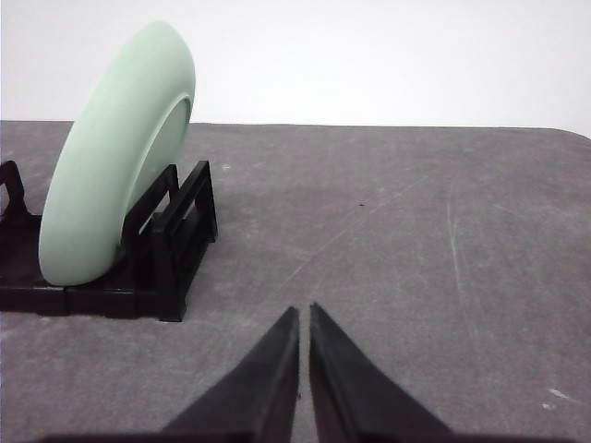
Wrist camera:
Depth estimate for pixel (471,330), please. Answer in a sentence.
From the lens, pixel (471,330) is about 29.7 cm away.

Quick one: depth of pixel (432,182)? Answer in a sentence.
In this image, the depth of pixel (432,182) is roughly 51.4 cm.

i need the depth for pixel (560,315)
Answer in a sentence.
The depth at pixel (560,315) is 31.3 cm.

Looking at this photo, what's the depth of pixel (35,78)? Answer in a sentence.
From the lens, pixel (35,78) is about 68.6 cm away.

From the camera, how far is pixel (405,209)? Answer in a sentence.
From the look of it, pixel (405,209) is 45.1 cm from the camera.

How far apart, point to point, are pixel (471,330) and pixel (405,209)? Answer in a sentence.
Pixel (405,209) lies at a distance from pixel (471,330) of about 17.8 cm.

Pixel (35,78) to pixel (387,204), how far? Answer in a sentence.
A string stretched from pixel (35,78) to pixel (387,204) would measure 61.6 cm.

